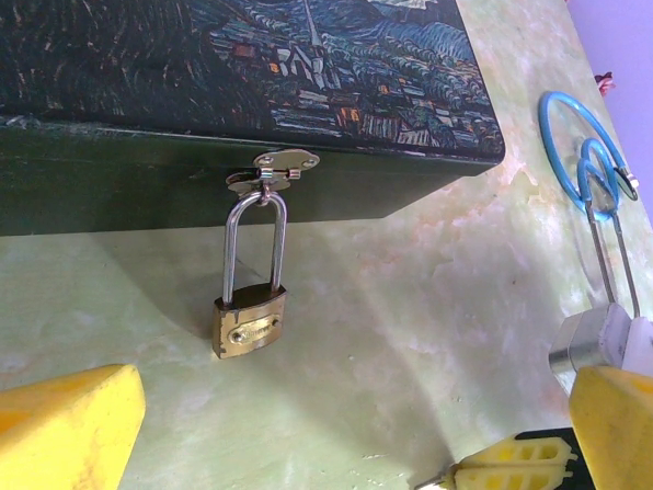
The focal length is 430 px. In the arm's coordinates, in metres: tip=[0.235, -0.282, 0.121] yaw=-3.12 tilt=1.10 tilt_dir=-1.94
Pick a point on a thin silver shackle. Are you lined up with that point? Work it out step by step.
Thin silver shackle: pixel (230, 254)
Where the gripper would land if lowered straight down: (195, 391)
Offset right in the picture: about -0.008 m (as if seen from straight overhead; perspective puts the point's pixel right of the landing spot)
Offset up in the picture: about 0.044 m
Picture right, in the arm's axes = (cos(yaw), sin(yaw)) = (cos(-3.12), sin(-3.12)) = (-1.000, -0.022)
Picture up, in the arm's axes = (-sin(yaw), cos(yaw)) = (0.022, -1.000)
Move = offset right * picture right + offset up * picture up = -0.008 * (-1.000, -0.022) + 0.044 * (0.022, -1.000) = (0.009, -0.044) m
New position = tip + move = (0.235, -0.282) + (0.009, -0.044) = (0.244, -0.326) m
Length of the move = sqrt(0.009^2 + (-0.044)^2) = 0.045 m
Lined up (within 0.02 m)? 0.045 >= 0.02, so no
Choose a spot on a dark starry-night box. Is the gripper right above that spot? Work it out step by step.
Dark starry-night box: pixel (219, 73)
Where the gripper would land if lowered straight down: (195, 391)
Offset right in the picture: about -0.036 m (as if seen from straight overhead; perspective puts the point's pixel right of the landing spot)
Offset up in the picture: about 0.079 m
Picture right, in the arm's axes = (cos(yaw), sin(yaw)) = (cos(-3.12), sin(-3.12)) = (-1.000, -0.022)
Picture up, in the arm's axes = (-sin(yaw), cos(yaw)) = (0.022, -1.000)
Move = offset right * picture right + offset up * picture up = -0.036 * (-1.000, -0.022) + 0.079 * (0.022, -1.000) = (0.038, -0.078) m
New position = tip + move = (0.235, -0.282) + (0.038, -0.078) = (0.273, -0.360) m
Length of the move = sqrt(0.038^2 + (-0.078)^2) = 0.087 m
Lined up (within 0.02 m)? 0.087 >= 0.02, so no
